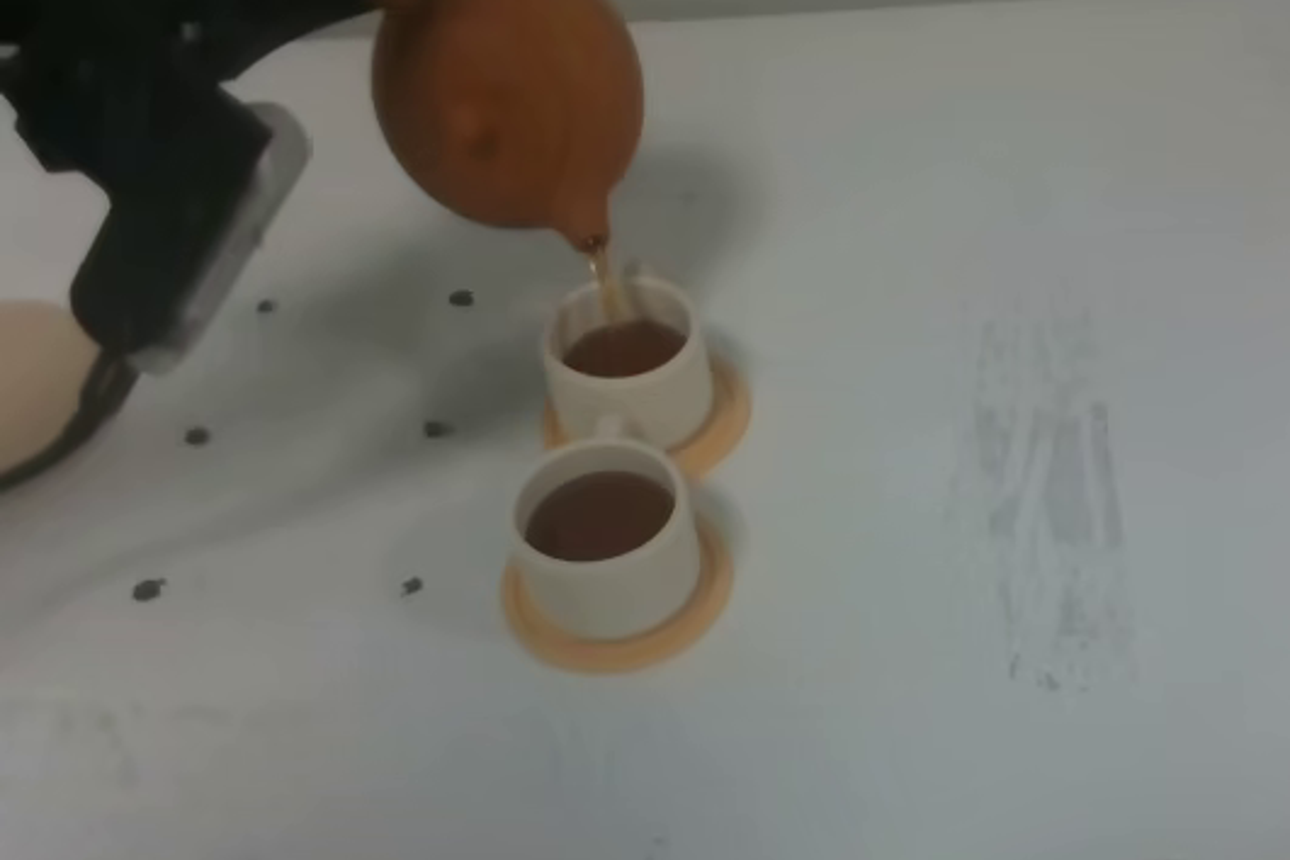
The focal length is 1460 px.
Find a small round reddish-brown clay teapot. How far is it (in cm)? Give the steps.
Position in the image: (504, 81)
Endpoints: (380, 116), (642, 116)
Apparent span = 642 - 380 = 262 px
Actual span ≈ 7.0 cm
Distance = focal length * actual span / apparent span = 1460 * 7.0 / 262 = 39.0 cm
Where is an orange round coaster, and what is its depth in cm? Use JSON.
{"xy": [559, 649], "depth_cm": 45.1}
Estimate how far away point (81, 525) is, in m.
0.51
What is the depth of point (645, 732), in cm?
43.2
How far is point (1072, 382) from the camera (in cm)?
51.1
